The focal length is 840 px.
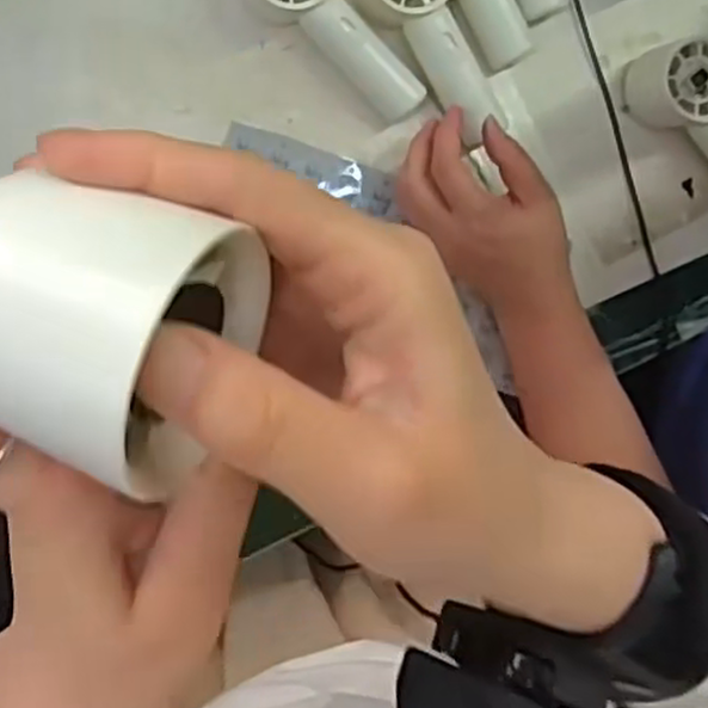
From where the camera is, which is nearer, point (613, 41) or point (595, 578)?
point (595, 578)

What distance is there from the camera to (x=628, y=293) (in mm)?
604

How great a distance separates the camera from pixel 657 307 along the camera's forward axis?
1.994 ft

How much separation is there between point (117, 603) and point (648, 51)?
1.772 feet

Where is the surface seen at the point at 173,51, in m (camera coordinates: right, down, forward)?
(-0.121, -0.203, 0.538)

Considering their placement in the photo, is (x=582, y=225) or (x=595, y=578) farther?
(x=582, y=225)

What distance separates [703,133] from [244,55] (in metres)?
0.32

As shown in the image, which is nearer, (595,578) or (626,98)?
(595,578)

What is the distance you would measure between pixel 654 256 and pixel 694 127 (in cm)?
9.0

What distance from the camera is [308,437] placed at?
15.5 cm

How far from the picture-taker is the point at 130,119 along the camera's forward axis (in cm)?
53.8

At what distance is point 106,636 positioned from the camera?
201 mm

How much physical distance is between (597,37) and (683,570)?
0.46 metres

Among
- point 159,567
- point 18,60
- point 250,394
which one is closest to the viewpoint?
point 250,394

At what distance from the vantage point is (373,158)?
57.0 cm

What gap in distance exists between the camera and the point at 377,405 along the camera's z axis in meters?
0.17

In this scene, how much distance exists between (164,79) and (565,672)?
439mm

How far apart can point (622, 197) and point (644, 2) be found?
0.14 metres

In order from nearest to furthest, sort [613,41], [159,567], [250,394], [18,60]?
1. [250,394]
2. [159,567]
3. [18,60]
4. [613,41]

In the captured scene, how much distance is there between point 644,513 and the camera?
22.9 centimetres

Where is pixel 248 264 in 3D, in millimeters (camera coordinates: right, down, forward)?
(-24, -20, 186)

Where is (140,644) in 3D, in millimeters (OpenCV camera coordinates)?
(-50, 67, 203)

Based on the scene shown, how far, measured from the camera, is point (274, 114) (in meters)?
0.56
